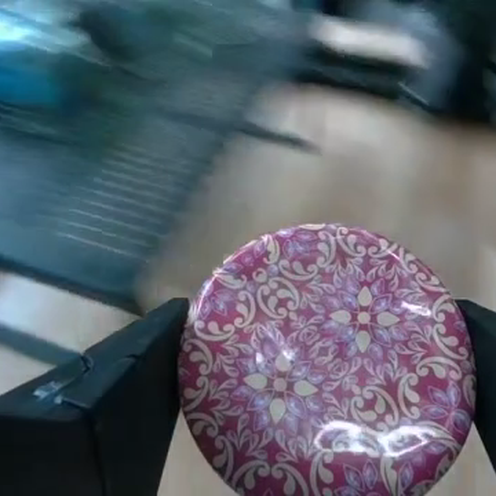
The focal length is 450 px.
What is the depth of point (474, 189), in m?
0.411
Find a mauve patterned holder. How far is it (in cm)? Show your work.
Position in the image: (328, 364)
Edges: (179, 360), (471, 360)
Size in pixels = 471 - 179 = 292 px
True size ≈ 5.6 cm
Depth = focal length * true size / size in pixels = 450 * 5.6 / 292 = 8.6 cm
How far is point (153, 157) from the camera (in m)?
0.239
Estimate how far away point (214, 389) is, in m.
0.082
